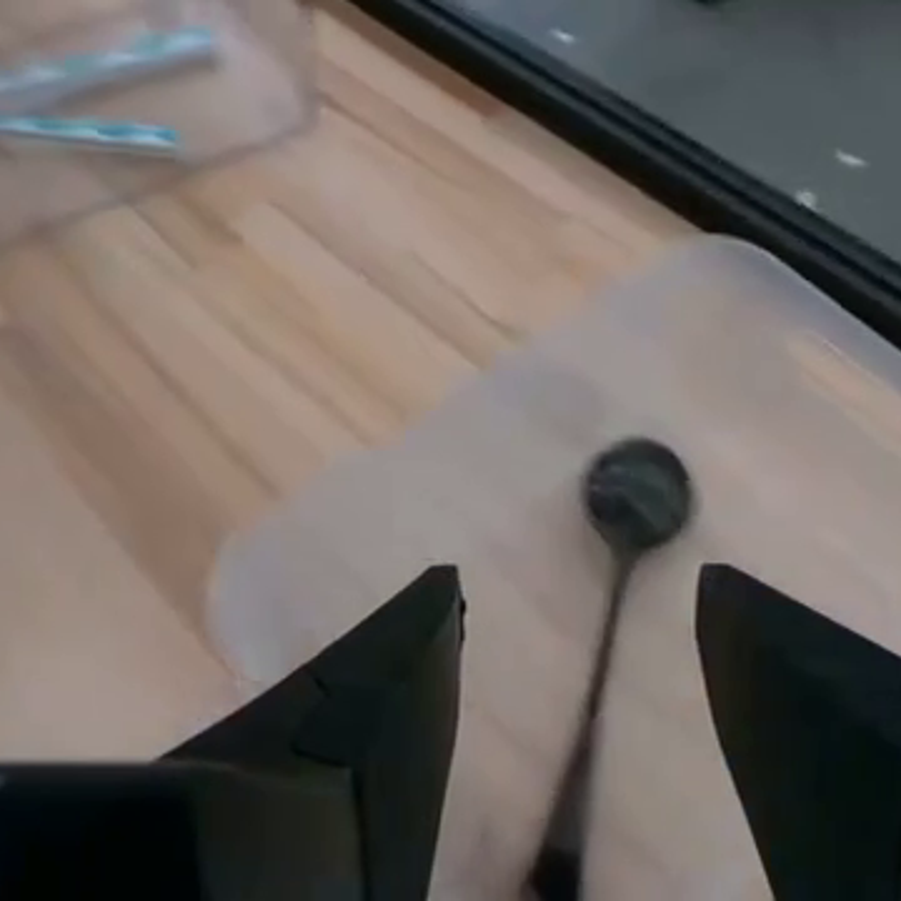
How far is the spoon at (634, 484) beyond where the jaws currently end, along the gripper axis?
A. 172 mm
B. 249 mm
A. 172 mm
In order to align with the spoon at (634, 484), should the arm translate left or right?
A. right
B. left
A. right
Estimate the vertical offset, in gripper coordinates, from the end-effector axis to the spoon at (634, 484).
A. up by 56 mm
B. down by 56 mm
B. down by 56 mm
